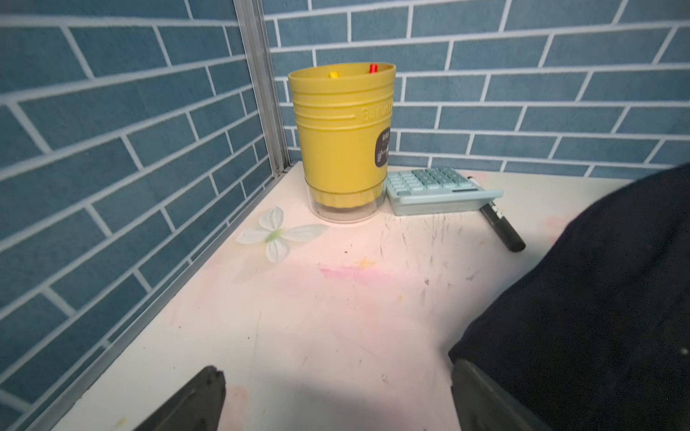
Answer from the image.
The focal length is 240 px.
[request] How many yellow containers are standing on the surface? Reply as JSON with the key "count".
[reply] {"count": 1}
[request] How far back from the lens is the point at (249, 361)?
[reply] Roughly 18.9 cm.
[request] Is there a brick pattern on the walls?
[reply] Yes, there is.
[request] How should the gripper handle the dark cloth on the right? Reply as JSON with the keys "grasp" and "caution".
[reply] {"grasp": "pinch a fold or edge of the fabric", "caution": "lift slowly so it doesn't drag over other things"}
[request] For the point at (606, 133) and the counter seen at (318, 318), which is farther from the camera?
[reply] The point at (606, 133).
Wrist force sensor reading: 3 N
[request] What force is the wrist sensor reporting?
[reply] The wrist sensor is reporting a force of 3 N.
